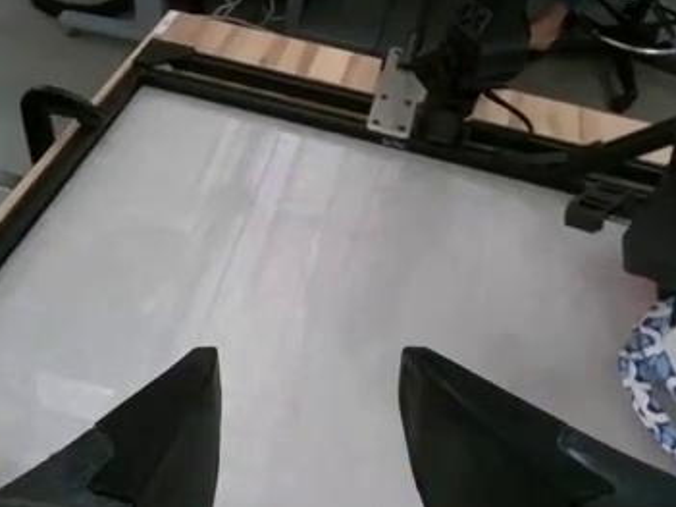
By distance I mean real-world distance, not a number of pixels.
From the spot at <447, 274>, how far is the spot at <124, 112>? 42.3 centimetres
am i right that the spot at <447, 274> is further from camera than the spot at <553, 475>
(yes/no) Yes
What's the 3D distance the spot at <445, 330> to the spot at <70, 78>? 215.0 centimetres
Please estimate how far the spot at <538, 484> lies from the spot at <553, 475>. 0.2 centimetres
